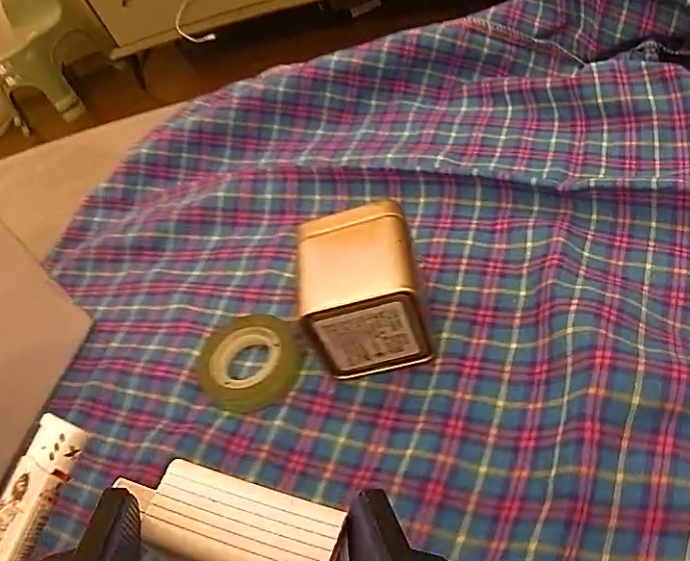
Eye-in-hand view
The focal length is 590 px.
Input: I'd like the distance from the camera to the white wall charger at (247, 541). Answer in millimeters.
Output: about 109 mm
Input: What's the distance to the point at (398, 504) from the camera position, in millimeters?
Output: about 204 mm
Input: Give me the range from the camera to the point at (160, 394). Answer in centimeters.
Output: about 27 cm
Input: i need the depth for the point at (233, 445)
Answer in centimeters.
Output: about 24 cm
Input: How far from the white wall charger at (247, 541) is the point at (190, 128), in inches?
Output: about 13 in
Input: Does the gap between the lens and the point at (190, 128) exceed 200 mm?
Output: yes
